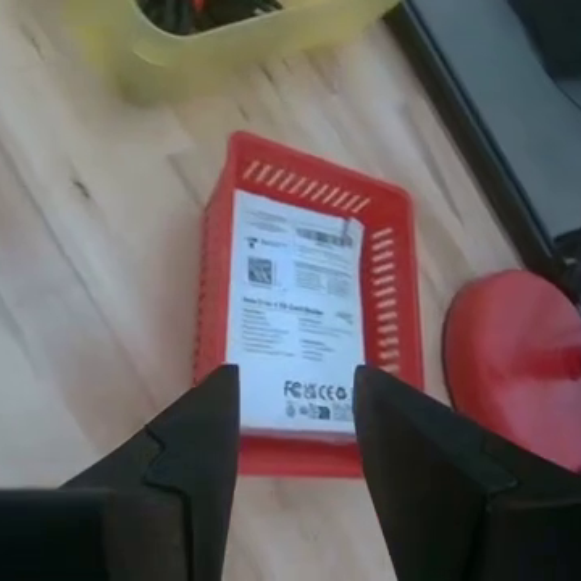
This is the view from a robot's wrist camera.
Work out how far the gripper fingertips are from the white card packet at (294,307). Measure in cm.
15.0 centimeters
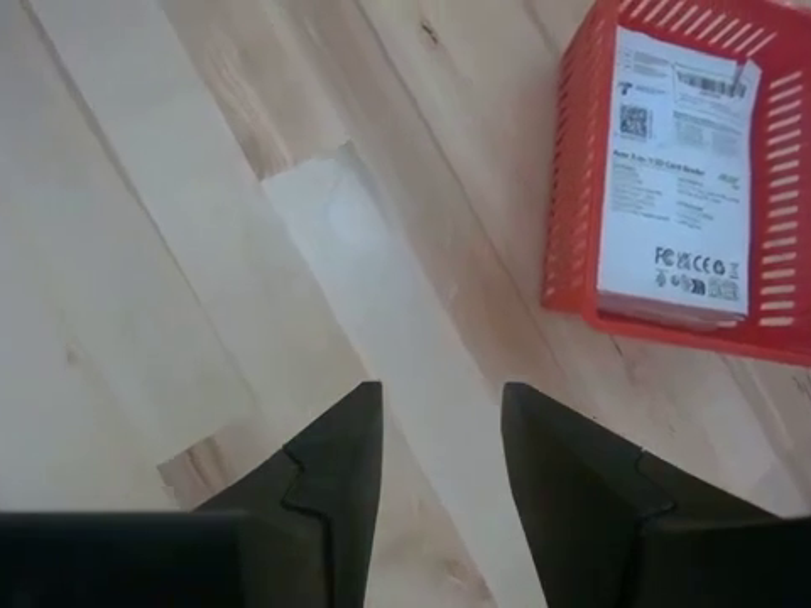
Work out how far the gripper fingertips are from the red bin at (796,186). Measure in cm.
22.1 centimeters
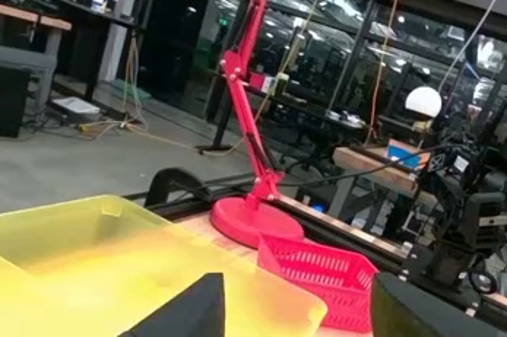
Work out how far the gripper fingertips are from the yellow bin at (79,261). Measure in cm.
39.1 centimeters
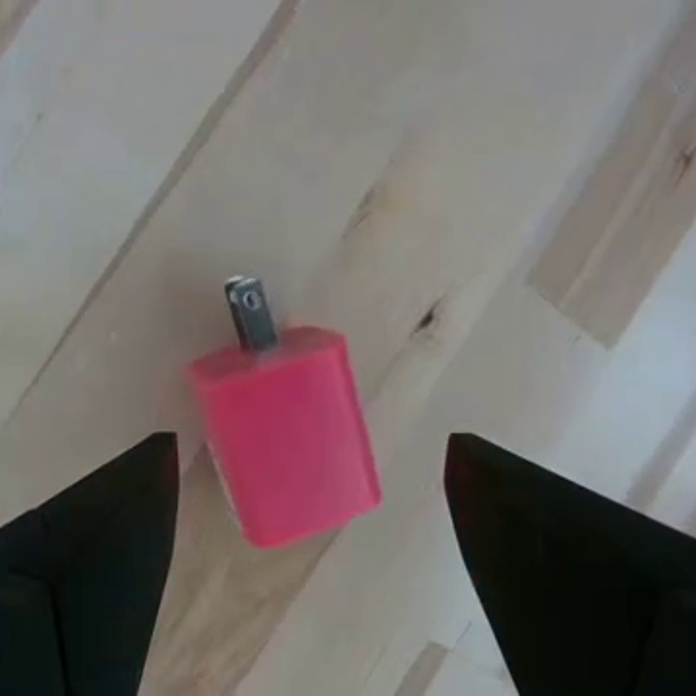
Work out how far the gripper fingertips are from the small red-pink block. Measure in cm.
2.1 centimeters
